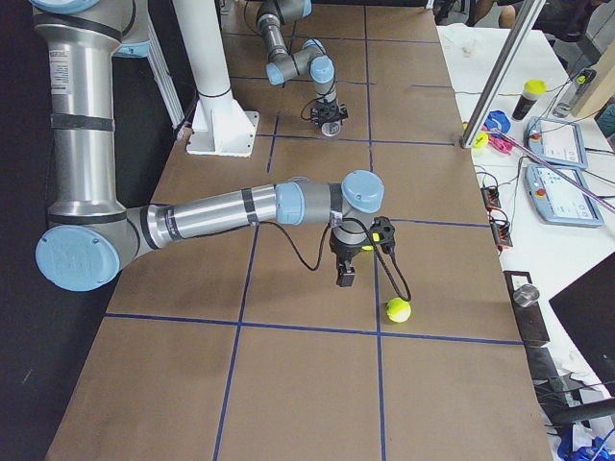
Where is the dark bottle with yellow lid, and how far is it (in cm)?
(532, 88), 155.9 cm
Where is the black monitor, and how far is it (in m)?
(586, 305), 0.881 m
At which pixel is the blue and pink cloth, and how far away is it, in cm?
(499, 120), 167.8 cm
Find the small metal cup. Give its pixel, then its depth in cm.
(525, 296), 107.6 cm
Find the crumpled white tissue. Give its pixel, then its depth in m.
(462, 40), 2.107 m
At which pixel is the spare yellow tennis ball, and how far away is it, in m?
(480, 140), 1.552 m
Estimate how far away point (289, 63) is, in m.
1.258
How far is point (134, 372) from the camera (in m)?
0.948
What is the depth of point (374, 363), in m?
0.958
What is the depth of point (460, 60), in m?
1.996
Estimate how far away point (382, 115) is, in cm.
155.7
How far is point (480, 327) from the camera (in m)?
1.013
